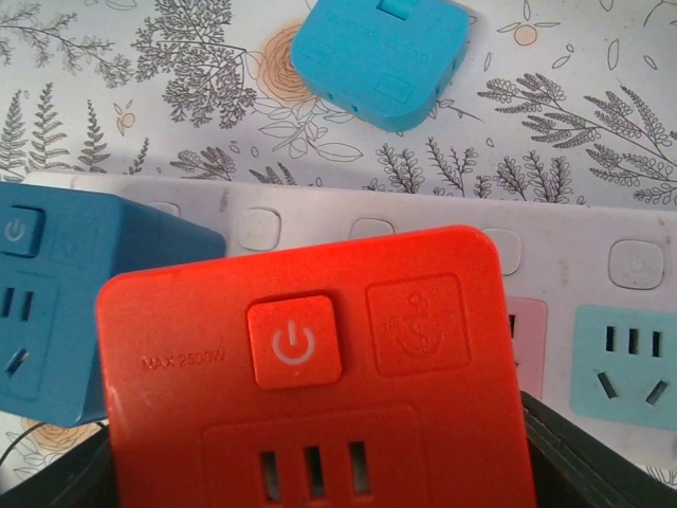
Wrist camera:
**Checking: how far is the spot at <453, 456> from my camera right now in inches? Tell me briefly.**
2.5 in, roughly.

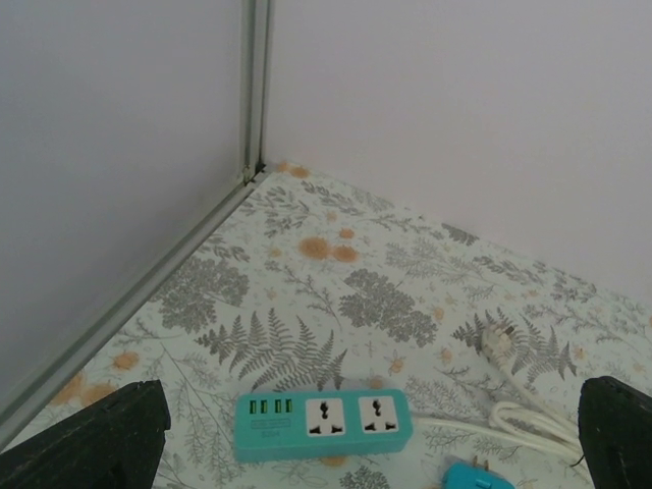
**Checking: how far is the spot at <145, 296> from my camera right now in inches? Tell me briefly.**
19.5 in, roughly.

